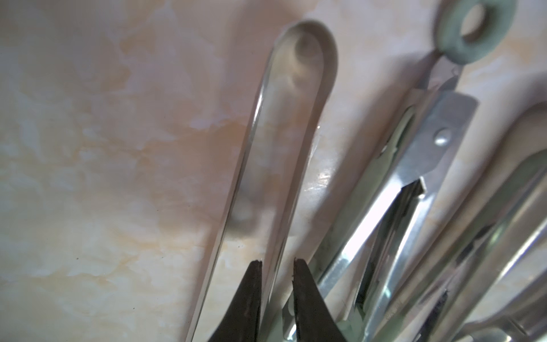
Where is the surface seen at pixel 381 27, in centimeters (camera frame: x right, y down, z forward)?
(3.8, -4.6, 6.8)

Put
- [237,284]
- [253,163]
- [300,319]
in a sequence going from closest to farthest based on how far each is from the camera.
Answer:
[300,319] → [253,163] → [237,284]

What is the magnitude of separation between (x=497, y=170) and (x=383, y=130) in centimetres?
6.0

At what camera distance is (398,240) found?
0.295 ft

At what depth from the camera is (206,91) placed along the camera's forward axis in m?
0.076

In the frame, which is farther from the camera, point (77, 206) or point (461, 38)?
point (77, 206)

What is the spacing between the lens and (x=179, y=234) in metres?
0.107

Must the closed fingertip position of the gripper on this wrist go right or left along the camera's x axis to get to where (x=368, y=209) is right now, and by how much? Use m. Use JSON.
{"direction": "right", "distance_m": 0.039}

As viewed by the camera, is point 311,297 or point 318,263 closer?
point 311,297

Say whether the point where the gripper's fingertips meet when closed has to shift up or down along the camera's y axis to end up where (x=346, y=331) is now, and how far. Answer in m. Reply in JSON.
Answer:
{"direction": "down", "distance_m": 0.057}

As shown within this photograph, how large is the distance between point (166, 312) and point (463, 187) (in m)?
0.201

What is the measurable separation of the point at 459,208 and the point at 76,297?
24.3 cm

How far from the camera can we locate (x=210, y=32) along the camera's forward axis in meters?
0.068

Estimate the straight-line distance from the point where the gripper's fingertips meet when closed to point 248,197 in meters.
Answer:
0.037

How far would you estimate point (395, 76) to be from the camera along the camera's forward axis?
75mm

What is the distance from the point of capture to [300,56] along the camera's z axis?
0.233 feet

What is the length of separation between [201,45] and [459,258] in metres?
0.157

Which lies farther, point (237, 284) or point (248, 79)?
point (237, 284)

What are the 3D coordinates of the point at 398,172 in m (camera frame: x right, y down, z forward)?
(0.047, 0.003, 0.073)

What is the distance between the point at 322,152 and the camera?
0.088m

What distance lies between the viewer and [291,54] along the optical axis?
2.79 inches

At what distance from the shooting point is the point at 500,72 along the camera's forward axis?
0.248 ft

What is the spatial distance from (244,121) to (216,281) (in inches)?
4.02

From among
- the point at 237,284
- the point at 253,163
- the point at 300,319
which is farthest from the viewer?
the point at 237,284

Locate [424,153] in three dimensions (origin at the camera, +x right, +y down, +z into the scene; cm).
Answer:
(5.5, -0.4, 7.1)

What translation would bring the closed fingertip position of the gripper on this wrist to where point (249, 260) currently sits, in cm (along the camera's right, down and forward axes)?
(-1.6, 0.5, 2.2)

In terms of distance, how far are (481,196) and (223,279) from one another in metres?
0.150
